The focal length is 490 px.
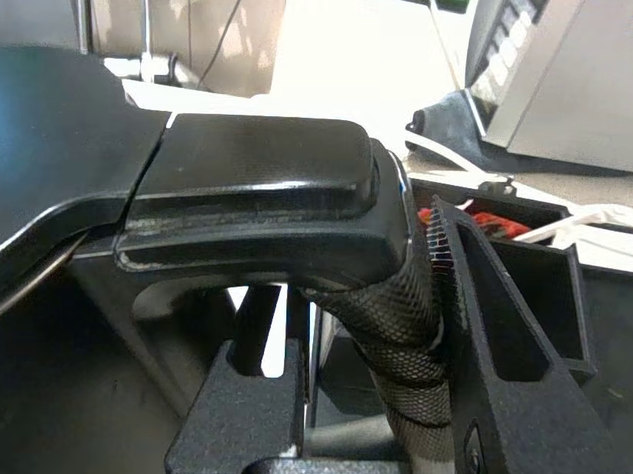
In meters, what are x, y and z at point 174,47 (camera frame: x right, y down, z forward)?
(-0.460, -0.619, 1.626)

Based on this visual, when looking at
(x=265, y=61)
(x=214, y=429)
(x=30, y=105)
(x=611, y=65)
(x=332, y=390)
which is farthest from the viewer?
(x=265, y=61)

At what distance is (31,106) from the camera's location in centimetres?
9.3

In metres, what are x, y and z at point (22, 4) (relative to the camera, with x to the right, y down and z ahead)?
(-0.910, -0.723, 1.553)

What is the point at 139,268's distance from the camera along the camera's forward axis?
0.078m

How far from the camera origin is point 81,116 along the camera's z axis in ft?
0.298

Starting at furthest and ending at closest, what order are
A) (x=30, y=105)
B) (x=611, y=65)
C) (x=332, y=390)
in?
(x=611, y=65) > (x=332, y=390) > (x=30, y=105)

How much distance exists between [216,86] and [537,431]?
1845 millimetres

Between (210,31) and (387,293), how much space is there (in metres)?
1.746

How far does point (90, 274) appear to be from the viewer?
79 mm

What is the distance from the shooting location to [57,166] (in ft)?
0.267

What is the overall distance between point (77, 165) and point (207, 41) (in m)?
1.742

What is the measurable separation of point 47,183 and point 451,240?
77 millimetres

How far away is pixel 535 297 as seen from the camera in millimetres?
326

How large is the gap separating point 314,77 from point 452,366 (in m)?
0.608

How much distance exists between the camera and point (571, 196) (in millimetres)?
515

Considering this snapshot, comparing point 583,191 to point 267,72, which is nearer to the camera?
point 583,191

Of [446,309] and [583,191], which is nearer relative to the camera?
[446,309]

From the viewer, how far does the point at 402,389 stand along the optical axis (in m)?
0.104

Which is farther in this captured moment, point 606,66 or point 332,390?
point 606,66

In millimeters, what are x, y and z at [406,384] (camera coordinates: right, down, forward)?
(19, 31, 102)

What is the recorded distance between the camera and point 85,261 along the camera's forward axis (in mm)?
77

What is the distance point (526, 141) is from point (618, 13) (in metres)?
0.139
